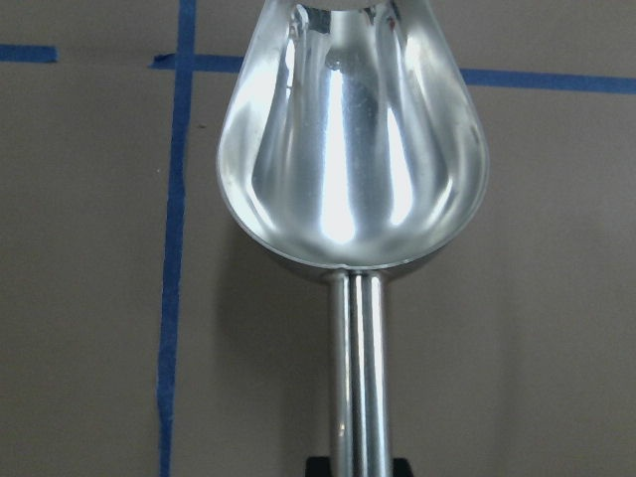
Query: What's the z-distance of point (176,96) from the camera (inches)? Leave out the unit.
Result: 10.4
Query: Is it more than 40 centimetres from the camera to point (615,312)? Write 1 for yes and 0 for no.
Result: 0
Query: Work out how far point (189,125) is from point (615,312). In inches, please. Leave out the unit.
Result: 10.8
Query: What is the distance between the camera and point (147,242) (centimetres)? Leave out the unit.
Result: 25.9
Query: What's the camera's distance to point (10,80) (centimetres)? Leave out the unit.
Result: 25.9
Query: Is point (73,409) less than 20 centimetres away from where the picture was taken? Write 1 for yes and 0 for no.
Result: 0
